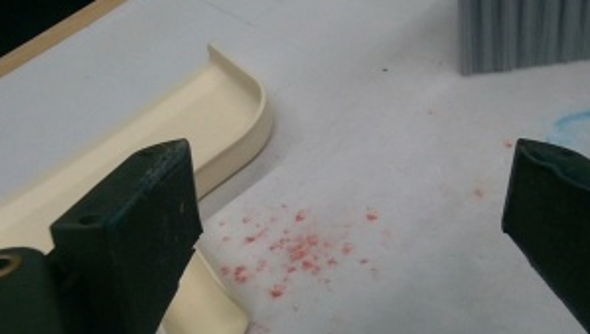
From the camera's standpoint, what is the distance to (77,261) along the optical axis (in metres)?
0.076

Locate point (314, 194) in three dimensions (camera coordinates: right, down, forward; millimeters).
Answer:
(10, 13, 197)

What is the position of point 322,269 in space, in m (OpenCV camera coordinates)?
(0.012, 0.042, 0.171)

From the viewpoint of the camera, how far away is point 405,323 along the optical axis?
147mm

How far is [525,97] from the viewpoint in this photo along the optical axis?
0.195 m

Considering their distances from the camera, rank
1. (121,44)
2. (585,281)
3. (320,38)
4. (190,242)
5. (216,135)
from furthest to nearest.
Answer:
(121,44)
(320,38)
(216,135)
(190,242)
(585,281)

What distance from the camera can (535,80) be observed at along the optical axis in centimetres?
20.1

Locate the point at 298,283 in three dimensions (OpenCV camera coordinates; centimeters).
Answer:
(0.2, 4.7, 17.0)

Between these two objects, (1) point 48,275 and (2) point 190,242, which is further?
(2) point 190,242

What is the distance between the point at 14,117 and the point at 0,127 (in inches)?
0.44

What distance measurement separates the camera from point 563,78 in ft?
0.643

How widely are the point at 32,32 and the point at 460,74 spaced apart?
1729mm

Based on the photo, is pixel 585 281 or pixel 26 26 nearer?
pixel 585 281

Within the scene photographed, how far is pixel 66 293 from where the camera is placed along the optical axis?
7.3cm

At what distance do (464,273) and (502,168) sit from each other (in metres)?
0.052

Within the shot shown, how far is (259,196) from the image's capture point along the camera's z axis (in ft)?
0.676

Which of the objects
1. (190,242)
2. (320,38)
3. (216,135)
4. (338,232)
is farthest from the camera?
(320,38)

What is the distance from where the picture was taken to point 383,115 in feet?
0.709

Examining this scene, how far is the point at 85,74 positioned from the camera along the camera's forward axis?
0.339 m

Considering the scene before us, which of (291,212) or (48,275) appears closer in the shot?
(48,275)

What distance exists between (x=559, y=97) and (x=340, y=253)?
12.5 cm

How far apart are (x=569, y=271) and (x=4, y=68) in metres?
0.486

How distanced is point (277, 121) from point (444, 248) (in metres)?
0.117
